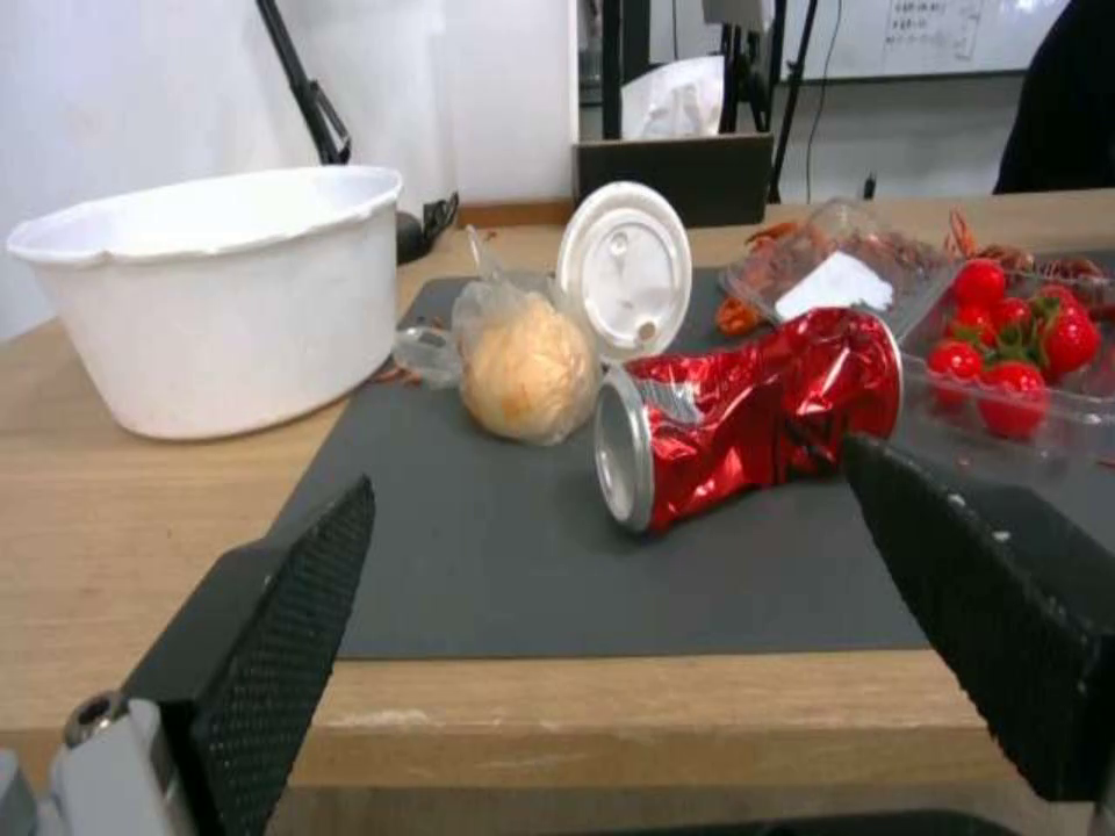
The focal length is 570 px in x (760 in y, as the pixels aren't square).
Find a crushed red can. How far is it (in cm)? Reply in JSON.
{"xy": [703, 427], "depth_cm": 24.1}
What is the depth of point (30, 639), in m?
0.23
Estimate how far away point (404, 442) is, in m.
0.32
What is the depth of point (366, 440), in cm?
33.0
